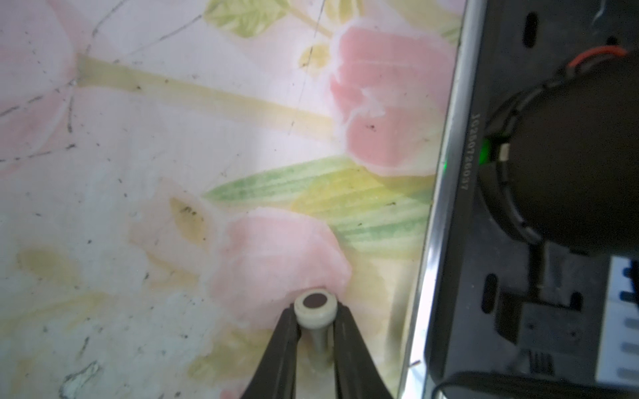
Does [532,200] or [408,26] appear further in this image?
[408,26]

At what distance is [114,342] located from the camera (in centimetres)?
9.1

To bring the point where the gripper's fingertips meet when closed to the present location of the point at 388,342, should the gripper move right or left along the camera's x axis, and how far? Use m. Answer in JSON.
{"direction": "right", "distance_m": 0.033}

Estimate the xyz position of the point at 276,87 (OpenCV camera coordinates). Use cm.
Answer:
(-1.7, -4.4, 9.9)

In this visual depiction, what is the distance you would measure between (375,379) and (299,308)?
0.036 metres

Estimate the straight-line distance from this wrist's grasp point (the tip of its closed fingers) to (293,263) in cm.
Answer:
2.4

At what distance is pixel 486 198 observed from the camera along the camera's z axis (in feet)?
0.303

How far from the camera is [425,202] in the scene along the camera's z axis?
10.4 cm

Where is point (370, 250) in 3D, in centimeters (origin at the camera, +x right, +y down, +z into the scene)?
(2.5, 2.4, 10.1)

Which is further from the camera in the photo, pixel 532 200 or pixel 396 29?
pixel 396 29

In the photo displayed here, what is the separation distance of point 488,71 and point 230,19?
0.114 metres

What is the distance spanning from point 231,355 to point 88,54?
0.131 m

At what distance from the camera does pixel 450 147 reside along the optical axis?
10.3cm

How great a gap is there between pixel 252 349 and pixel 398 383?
6.7cm

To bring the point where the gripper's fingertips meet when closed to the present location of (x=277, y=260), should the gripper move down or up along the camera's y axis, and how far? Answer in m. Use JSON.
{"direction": "up", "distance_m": 0.024}

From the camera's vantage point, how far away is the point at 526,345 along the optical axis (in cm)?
8.5

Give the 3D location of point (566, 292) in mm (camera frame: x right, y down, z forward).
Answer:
(105, 38, 93)

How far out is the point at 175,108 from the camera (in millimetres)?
95

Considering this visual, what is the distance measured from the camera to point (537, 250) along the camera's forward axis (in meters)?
0.093

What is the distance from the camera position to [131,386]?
3.57 inches

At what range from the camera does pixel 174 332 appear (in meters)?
0.093

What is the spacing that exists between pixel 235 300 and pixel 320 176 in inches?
2.43

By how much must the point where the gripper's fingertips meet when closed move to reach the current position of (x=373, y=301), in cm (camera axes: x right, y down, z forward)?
(2.6, -0.5, 0.5)
